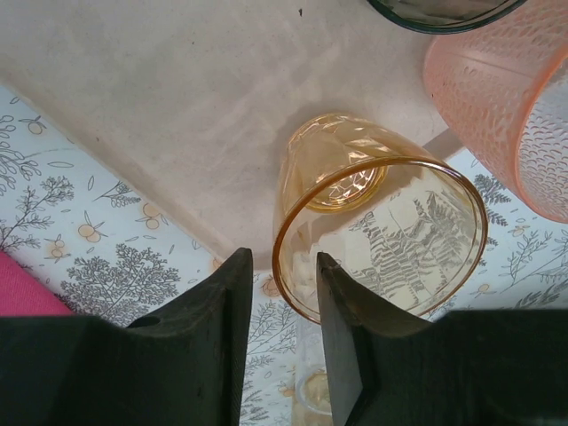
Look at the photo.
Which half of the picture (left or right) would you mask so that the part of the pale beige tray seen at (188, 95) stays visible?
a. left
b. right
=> b
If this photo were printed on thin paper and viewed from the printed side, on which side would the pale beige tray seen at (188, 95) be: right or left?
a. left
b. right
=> a
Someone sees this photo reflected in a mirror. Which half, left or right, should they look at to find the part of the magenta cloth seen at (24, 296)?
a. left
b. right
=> b
